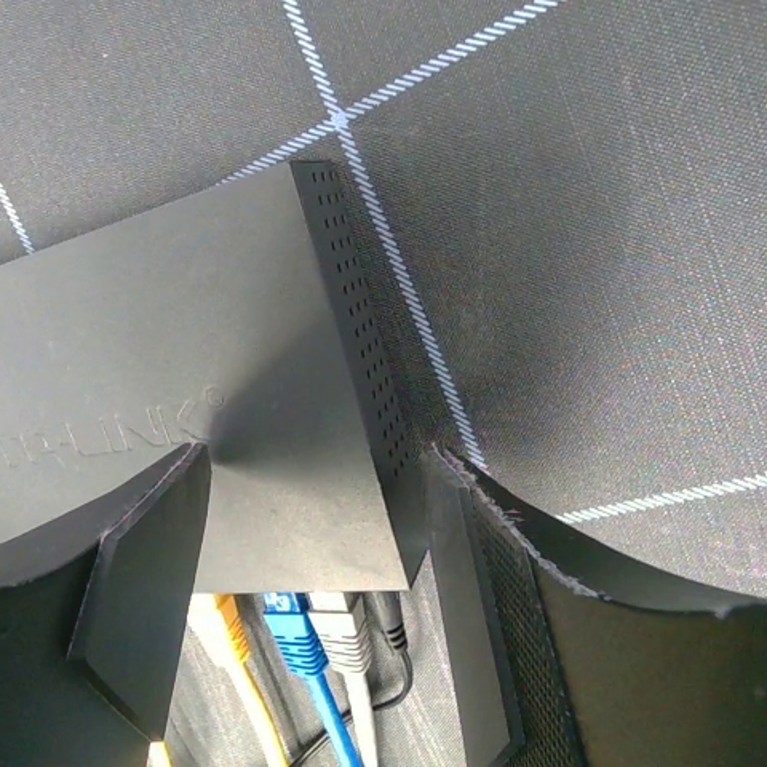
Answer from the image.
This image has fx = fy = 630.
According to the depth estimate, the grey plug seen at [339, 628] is seventeen centimetres from the camera.
